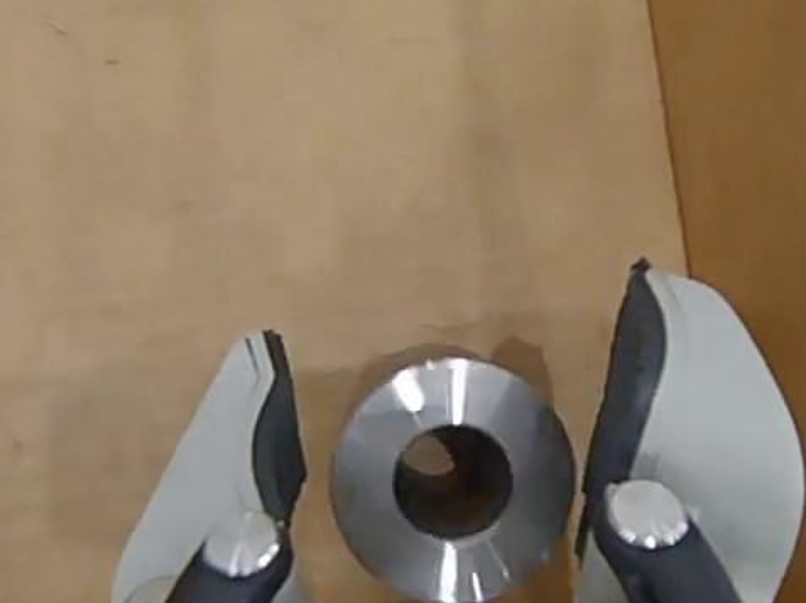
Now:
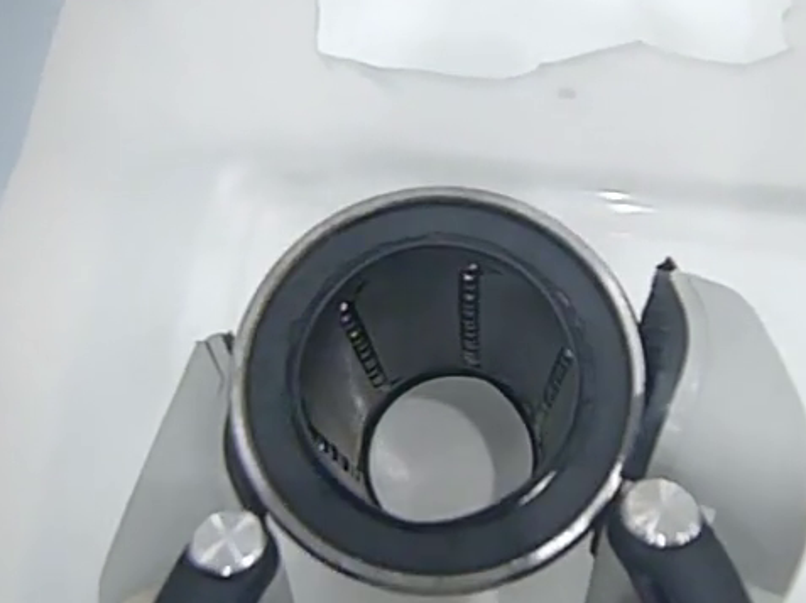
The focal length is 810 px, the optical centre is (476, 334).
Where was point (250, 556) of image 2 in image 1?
on the gripper
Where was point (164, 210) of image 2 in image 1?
out of view
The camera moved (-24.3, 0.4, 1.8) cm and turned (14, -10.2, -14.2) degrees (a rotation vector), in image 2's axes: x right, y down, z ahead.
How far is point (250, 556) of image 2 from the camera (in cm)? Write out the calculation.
Same point in image 1: it moves with the camera, so can't triangulate
Depth ≈ 8.7 cm
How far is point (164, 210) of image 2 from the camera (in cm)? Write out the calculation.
Same point in image 1: out of view, so can't triangulate
Depth ≈ 18.4 cm
